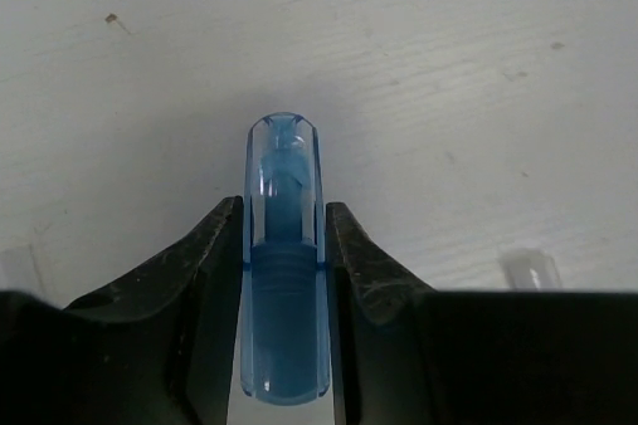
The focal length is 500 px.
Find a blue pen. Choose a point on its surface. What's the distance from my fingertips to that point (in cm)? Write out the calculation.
Where the fingertips would meet: at (286, 212), depth ≈ 14.9 cm
Blue pen: at (283, 308), depth ≈ 14.0 cm
Ahead = object depth - fingertip depth = 14.0 - 14.9 = -0.9 cm
Right of the fingertips ≈ 0.0 cm
Down from the fingertips ≈ 2.6 cm
Total distance = sqrt(ahead^2 + right^2 + down^2) = sqrt((-0.9)^2 + 0.0^2 + 2.6^2) = 2.8 cm
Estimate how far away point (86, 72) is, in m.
0.166
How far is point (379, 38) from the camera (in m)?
0.164
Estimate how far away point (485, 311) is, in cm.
3.3
